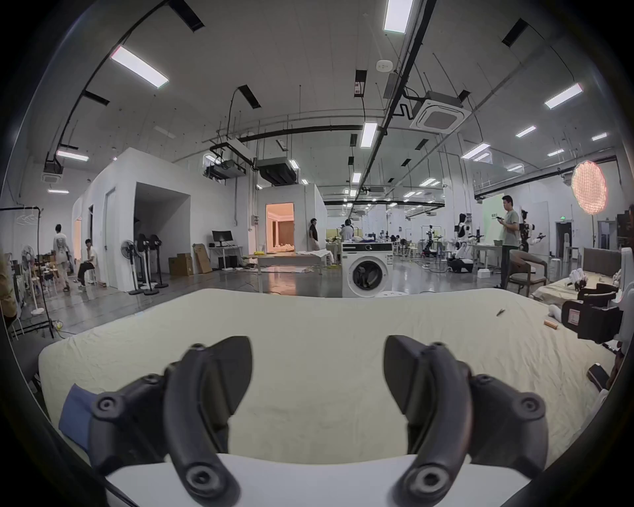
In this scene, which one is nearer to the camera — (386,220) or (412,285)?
(412,285)

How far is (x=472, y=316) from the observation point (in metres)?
0.574

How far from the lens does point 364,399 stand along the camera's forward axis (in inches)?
11.60

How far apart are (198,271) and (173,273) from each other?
0.839m

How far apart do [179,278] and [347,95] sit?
7233 mm

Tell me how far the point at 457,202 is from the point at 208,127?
9.753m

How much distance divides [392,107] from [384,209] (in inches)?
201.07

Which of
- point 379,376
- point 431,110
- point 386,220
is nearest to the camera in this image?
point 379,376

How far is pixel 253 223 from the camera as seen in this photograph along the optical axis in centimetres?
689.5

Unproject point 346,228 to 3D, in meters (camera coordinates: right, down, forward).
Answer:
(0.956, -0.825, 6.059)

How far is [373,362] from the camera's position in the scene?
419 millimetres

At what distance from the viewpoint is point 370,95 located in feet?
13.828

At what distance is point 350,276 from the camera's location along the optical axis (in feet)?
6.949

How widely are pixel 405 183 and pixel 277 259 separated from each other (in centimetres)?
789.5

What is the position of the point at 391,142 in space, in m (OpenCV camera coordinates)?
(3.210, -4.860, 6.785)

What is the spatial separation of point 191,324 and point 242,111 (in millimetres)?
6838

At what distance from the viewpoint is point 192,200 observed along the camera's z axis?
15.253ft

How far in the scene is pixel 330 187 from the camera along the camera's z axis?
8.336 m

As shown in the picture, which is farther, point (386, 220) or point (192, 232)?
point (386, 220)

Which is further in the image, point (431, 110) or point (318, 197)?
point (318, 197)

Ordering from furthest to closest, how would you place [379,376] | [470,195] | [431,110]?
[470,195]
[431,110]
[379,376]

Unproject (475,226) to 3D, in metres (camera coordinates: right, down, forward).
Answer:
(6.074, -1.056, 5.484)

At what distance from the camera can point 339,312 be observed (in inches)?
31.03
